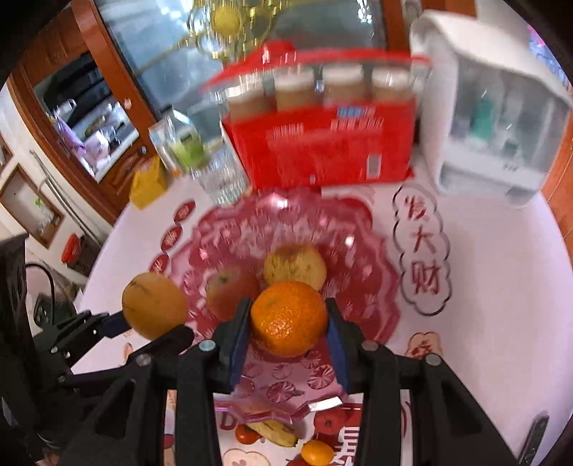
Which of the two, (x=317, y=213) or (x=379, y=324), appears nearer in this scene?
(x=379, y=324)

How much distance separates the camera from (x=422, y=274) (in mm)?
248

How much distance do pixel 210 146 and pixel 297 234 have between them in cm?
31.1

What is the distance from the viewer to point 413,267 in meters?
0.257

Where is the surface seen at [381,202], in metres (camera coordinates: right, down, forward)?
(0.152, -0.071, 0.324)

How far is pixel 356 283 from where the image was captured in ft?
0.766

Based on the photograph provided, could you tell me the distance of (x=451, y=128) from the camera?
0.199 meters

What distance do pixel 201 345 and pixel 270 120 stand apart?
0.278 meters

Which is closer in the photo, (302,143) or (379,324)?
(379,324)

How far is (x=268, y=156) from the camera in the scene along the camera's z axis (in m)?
0.310

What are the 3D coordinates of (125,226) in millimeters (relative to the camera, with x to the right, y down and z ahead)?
(-450, -56, 485)

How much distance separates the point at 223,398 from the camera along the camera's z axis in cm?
16.9

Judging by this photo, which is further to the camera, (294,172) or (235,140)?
(294,172)

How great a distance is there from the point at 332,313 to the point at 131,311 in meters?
0.128

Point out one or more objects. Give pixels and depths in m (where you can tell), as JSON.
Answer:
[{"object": "apple", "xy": [231, 290], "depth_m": 0.235}, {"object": "white appliance", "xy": [494, 118]}, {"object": "orange", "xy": [288, 317], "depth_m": 0.095}]

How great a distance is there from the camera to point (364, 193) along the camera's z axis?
34.1 cm

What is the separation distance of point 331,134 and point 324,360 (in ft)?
0.915

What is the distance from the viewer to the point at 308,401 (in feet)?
0.506
